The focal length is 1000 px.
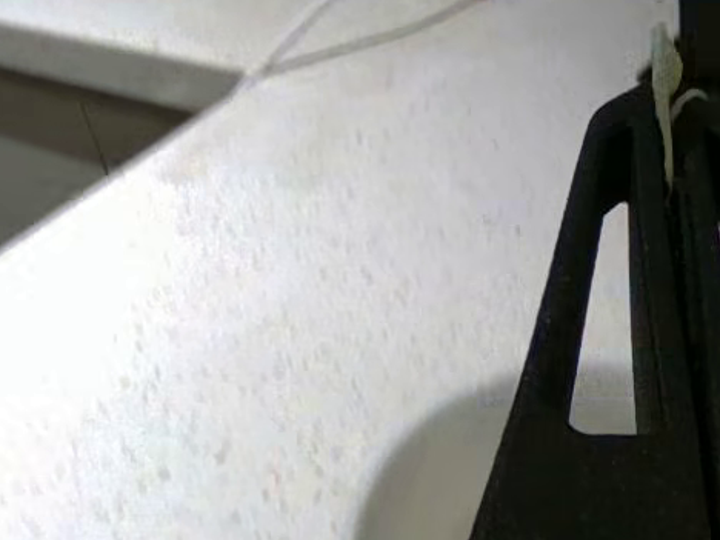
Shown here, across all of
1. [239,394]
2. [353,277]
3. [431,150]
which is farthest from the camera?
[431,150]

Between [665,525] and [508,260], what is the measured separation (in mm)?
351

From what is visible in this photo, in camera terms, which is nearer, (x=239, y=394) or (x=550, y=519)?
(x=550, y=519)

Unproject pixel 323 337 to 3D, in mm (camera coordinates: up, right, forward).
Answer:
(-26, -12, 409)

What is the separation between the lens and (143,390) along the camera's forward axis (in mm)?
407

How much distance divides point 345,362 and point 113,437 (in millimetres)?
85

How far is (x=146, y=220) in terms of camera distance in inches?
19.75

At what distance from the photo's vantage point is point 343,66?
592mm

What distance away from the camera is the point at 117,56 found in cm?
68.4

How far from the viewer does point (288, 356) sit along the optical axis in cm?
40.4

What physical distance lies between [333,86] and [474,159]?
12.1 centimetres

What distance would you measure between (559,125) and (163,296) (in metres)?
0.203

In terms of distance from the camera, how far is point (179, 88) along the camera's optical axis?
0.658 metres

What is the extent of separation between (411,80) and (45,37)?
11.47 inches

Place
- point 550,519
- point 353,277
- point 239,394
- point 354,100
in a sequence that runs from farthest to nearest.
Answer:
point 354,100 > point 353,277 > point 239,394 > point 550,519

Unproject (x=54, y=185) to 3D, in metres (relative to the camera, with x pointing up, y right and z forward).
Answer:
(0.072, -0.244, 0.889)

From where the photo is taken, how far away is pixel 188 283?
0.455 metres

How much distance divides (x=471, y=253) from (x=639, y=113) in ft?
1.057

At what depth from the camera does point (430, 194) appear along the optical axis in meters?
0.472

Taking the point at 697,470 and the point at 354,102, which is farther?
the point at 354,102

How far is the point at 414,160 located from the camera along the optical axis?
49.6cm

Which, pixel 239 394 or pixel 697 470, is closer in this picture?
pixel 697 470

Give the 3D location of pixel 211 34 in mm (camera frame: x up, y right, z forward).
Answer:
(150, -92, 661)
